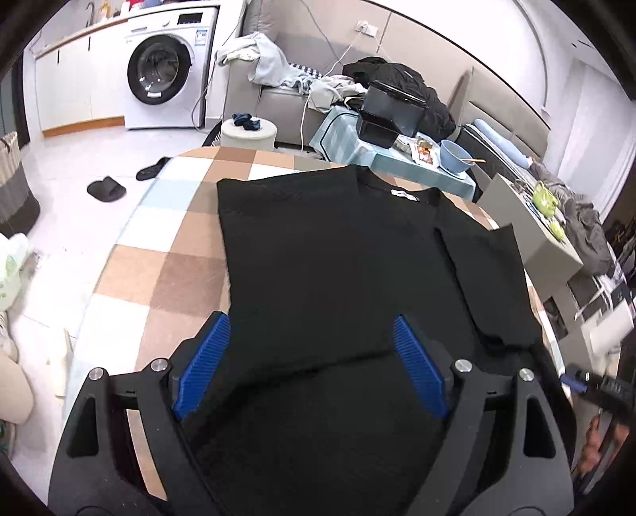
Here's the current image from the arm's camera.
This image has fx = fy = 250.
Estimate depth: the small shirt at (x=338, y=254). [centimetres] About 28.2 cm.
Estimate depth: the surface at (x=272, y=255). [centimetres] About 25.7 cm.
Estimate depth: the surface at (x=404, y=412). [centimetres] About 17.2 cm.
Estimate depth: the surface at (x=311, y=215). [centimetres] About 31.6 cm.
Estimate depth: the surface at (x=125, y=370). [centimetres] About 14.3 cm.
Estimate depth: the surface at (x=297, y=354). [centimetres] About 19.2 cm.
